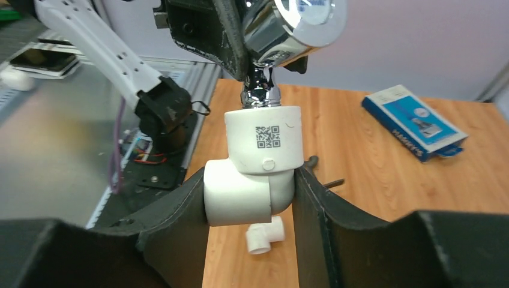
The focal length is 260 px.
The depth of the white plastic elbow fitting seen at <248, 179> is 12 centimetres.
